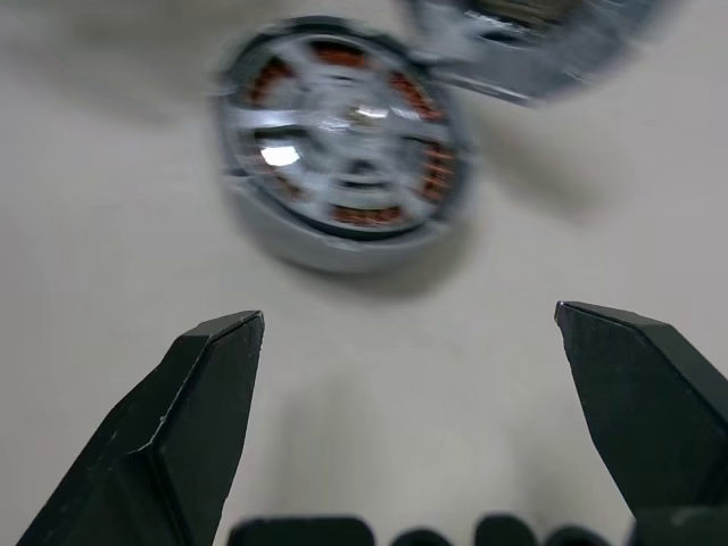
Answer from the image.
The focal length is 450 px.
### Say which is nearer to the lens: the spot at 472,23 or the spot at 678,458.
the spot at 678,458

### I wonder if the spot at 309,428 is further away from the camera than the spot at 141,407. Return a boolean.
true

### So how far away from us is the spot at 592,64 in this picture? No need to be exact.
143 mm

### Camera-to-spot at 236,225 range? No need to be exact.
154 mm

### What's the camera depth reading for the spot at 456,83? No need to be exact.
166 mm

